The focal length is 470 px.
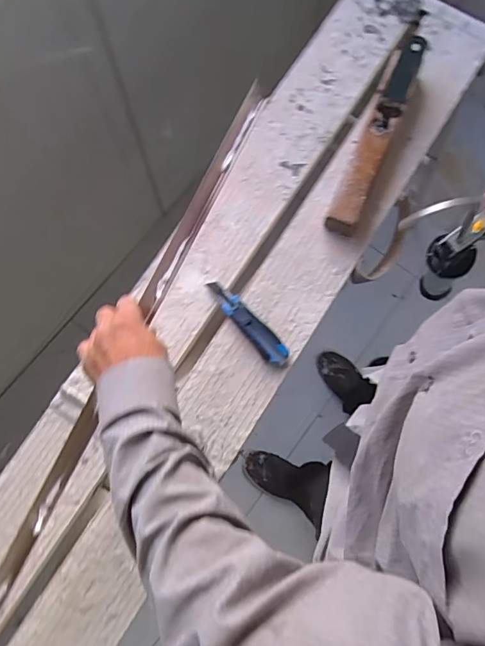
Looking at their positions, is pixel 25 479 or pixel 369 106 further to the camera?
pixel 369 106

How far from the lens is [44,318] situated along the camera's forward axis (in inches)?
63.86

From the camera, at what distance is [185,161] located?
1.422 metres

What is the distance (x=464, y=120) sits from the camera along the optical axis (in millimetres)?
1546

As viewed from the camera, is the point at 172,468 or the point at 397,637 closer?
the point at 397,637

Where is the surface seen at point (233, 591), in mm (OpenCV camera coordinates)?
(-6, 175, 309)

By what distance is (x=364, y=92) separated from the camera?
0.778 m

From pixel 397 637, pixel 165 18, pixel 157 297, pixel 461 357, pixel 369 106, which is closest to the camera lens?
pixel 397 637

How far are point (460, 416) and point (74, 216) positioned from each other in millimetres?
1365

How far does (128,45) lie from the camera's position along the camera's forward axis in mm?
990

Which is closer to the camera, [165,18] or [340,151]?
[340,151]

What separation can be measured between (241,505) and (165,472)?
3.479 ft

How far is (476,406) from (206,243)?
0.535 metres

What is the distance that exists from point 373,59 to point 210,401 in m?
0.632

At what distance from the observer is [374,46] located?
0.801 meters

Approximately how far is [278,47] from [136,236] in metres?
0.705

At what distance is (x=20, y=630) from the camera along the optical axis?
0.623 m

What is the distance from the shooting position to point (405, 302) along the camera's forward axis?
59.02 inches

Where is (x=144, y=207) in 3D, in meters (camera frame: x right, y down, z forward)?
(-0.313, -0.370, 1.502)

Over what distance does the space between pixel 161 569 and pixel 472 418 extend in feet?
0.774

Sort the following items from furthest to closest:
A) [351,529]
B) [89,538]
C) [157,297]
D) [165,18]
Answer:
[165,18], [89,538], [157,297], [351,529]

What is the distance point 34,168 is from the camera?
1259 millimetres

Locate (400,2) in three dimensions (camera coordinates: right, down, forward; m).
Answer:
(0.271, -0.551, 0.805)
